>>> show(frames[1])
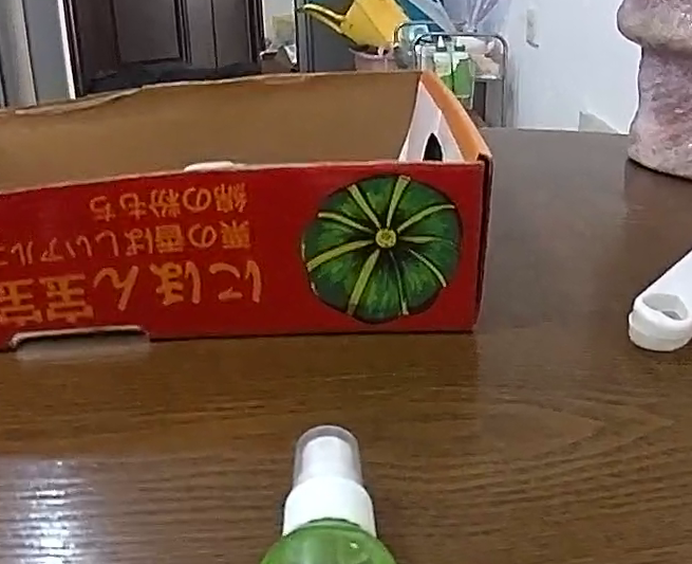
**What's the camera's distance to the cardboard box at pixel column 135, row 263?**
293 mm

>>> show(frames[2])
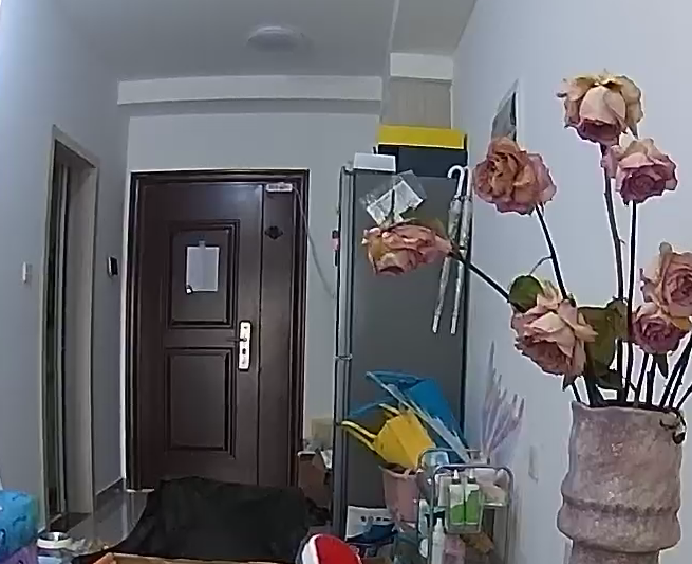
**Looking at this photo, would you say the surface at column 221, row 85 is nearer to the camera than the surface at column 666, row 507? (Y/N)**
N

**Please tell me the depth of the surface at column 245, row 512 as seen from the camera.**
1987 mm

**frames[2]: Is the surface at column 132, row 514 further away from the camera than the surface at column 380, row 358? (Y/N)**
Y

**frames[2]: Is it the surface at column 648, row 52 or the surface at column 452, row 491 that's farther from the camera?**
the surface at column 452, row 491

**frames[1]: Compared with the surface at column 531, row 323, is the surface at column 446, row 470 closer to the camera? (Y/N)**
Y

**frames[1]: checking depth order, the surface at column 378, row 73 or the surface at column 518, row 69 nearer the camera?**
the surface at column 378, row 73

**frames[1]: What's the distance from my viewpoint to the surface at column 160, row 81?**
4652 mm

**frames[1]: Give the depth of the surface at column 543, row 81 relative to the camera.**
1762 mm

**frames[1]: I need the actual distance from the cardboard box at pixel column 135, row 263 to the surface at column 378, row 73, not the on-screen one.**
248 mm

